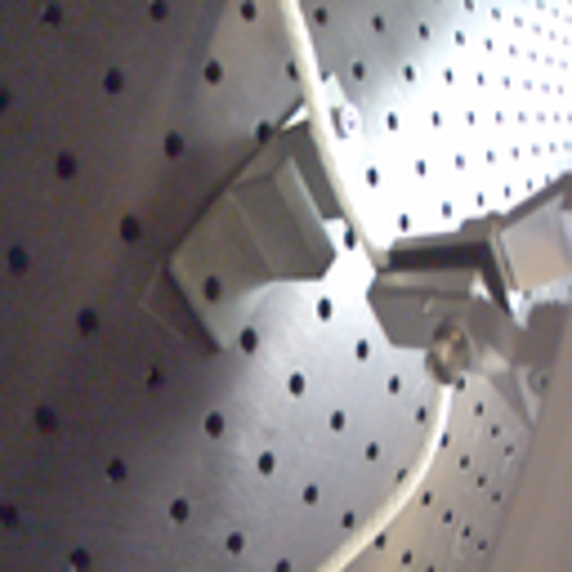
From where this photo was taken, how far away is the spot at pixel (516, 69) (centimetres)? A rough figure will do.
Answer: The spot at pixel (516, 69) sits about 28 centimetres away.
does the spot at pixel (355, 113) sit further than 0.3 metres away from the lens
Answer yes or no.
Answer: no
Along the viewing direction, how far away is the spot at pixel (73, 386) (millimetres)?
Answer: It's about 125 millimetres away.
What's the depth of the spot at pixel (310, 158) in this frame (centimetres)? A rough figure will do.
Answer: 15 centimetres from the camera.
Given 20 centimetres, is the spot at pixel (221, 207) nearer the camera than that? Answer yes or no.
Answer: yes
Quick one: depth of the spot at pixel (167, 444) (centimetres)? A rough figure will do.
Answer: It's 14 centimetres away.
